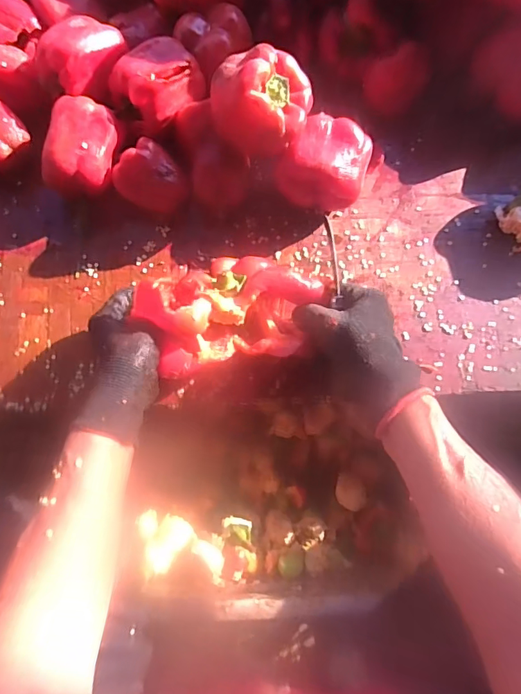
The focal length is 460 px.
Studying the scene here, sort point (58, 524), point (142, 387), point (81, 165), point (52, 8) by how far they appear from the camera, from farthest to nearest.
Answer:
point (52, 8), point (81, 165), point (142, 387), point (58, 524)

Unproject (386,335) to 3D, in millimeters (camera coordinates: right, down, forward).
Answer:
(101, -10, 377)

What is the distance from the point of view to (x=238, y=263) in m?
0.433

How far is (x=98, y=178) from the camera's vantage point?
0.450 meters

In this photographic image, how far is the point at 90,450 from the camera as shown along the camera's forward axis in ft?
1.094

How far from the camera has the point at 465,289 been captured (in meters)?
0.472

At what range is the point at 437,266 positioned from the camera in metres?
0.477

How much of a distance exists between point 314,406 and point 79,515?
1.142 feet

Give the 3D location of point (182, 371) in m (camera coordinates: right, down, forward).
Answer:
(-0.068, 0.021, 0.395)

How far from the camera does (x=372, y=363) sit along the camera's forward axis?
0.359m

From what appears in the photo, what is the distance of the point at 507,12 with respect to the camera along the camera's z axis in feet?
1.481

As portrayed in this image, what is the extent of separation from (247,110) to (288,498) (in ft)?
1.449

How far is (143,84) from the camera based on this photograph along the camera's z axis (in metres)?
0.428

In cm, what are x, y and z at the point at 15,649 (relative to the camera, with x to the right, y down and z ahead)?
(-13.7, 16.8, 25.3)

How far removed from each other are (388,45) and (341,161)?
0.542 ft

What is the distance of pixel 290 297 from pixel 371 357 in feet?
0.321

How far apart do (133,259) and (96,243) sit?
47 mm

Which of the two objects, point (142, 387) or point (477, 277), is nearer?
point (142, 387)

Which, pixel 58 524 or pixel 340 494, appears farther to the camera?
pixel 340 494

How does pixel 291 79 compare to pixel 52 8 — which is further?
pixel 52 8

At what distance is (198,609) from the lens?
437 millimetres

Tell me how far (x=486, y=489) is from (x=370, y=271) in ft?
0.785

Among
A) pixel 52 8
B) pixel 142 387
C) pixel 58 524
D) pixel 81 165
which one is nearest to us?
pixel 58 524
